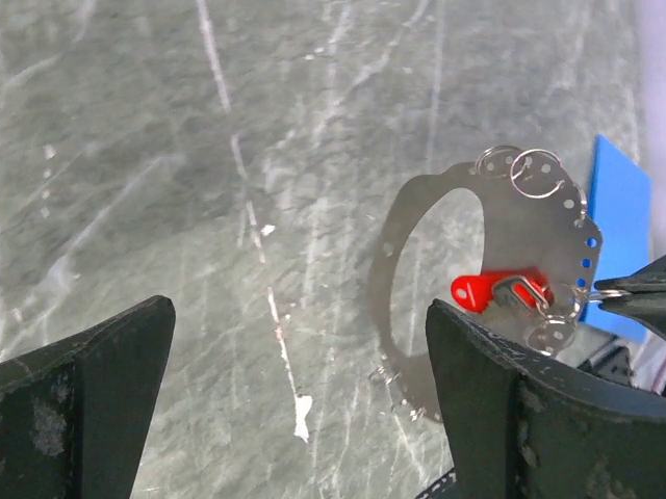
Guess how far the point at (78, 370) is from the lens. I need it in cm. 8.8
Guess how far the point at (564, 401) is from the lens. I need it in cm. 6.9
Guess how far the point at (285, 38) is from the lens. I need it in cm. 29.5
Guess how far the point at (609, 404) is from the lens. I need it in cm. 6.7
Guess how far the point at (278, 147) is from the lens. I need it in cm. 29.4
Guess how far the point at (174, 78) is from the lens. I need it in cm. 25.4
